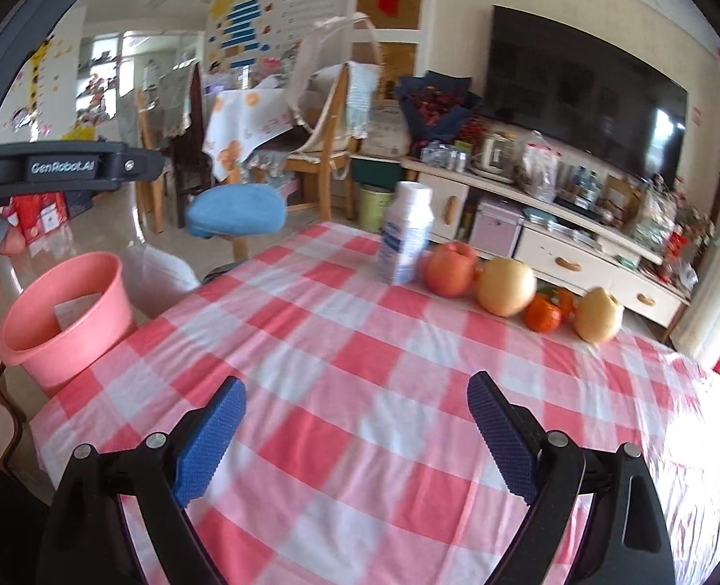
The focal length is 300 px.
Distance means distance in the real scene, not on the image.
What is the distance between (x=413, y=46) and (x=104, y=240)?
2248 millimetres

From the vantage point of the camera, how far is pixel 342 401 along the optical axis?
24.5 cm

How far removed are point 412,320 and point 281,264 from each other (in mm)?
205

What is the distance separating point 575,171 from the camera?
1.174 metres

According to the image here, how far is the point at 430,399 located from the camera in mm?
254

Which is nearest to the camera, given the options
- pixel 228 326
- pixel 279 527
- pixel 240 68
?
pixel 279 527

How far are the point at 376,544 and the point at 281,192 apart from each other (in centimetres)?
181.0

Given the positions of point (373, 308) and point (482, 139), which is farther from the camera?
point (482, 139)

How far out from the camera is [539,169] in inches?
42.14

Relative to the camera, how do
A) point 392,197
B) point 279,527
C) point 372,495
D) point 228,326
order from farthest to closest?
point 392,197
point 228,326
point 372,495
point 279,527

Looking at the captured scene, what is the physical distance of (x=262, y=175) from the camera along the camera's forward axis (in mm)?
1434

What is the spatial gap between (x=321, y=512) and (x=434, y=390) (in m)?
0.152

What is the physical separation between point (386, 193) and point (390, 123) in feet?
1.290

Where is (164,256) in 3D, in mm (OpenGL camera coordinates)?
(-297, 56, -380)

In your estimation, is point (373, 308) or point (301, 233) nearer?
point (373, 308)

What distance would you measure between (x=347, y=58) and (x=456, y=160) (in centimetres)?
98.0

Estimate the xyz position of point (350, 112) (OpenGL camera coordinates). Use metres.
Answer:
(-0.040, 0.812, -1.169)

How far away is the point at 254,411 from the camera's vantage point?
22.4 cm

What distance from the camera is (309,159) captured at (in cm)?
129.6

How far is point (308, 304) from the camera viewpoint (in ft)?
1.155

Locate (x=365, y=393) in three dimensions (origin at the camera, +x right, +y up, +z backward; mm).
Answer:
(5, -90, -255)

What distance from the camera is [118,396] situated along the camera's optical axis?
20.0 centimetres

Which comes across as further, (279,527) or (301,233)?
(301,233)
